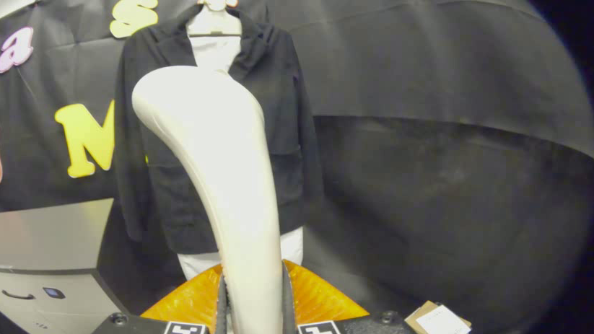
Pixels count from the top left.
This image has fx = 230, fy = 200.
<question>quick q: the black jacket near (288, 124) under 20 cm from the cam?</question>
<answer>no</answer>
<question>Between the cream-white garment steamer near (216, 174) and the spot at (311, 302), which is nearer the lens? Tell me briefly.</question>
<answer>The spot at (311, 302) is in front.</answer>
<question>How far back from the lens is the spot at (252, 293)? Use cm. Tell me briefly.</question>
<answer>Depth: 9.8 cm.</answer>
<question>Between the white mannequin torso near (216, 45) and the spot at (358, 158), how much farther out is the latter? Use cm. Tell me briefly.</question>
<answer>That's about 30.7 cm.</answer>
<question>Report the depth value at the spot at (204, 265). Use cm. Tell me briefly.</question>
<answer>Around 46.4 cm.</answer>
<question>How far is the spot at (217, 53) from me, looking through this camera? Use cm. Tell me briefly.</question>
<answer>The depth is 41.8 cm.</answer>
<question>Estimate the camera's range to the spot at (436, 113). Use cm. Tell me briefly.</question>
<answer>Close to 49.2 cm.</answer>
